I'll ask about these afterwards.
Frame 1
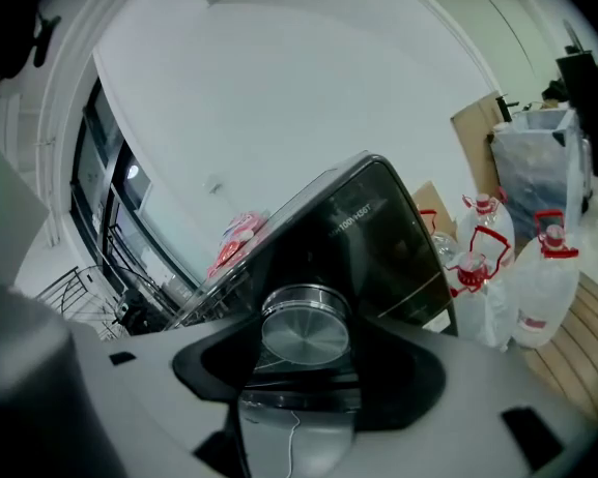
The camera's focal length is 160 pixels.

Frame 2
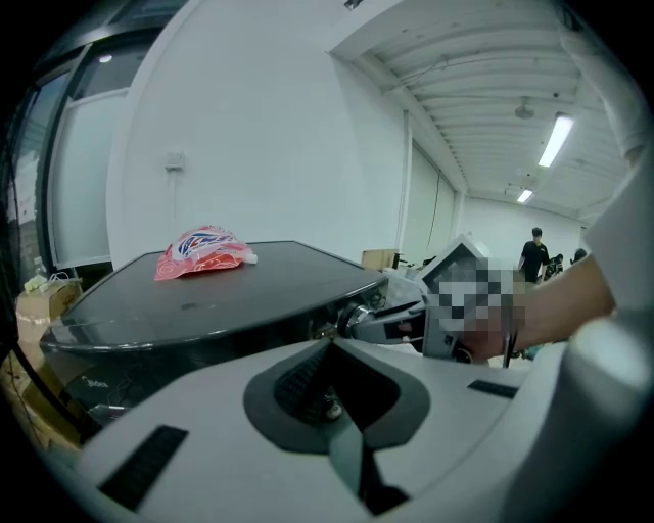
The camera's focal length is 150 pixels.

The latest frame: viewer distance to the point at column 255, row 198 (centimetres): 75
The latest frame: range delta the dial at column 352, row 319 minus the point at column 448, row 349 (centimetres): 11
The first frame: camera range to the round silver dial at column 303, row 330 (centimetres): 9
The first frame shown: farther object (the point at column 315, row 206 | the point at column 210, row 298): point at column 210, row 298
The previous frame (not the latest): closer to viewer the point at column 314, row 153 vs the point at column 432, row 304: point at column 432, row 304
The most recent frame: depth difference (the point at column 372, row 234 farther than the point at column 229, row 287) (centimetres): 117
